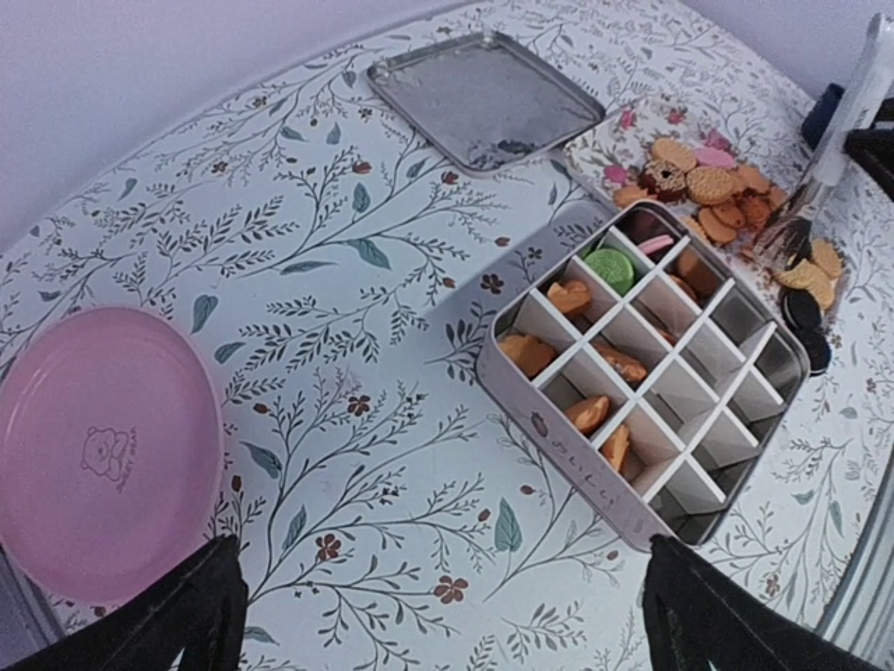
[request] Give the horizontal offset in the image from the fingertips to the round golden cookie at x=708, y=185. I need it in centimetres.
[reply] right by 24.5
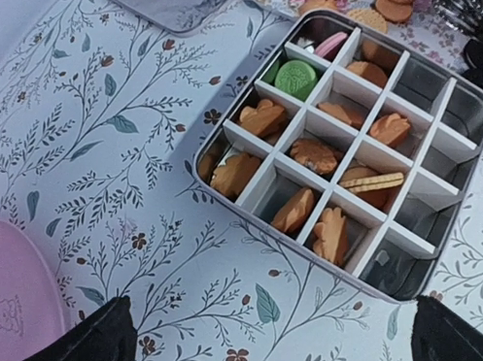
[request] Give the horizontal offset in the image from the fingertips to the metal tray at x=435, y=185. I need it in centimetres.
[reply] right by 11.5
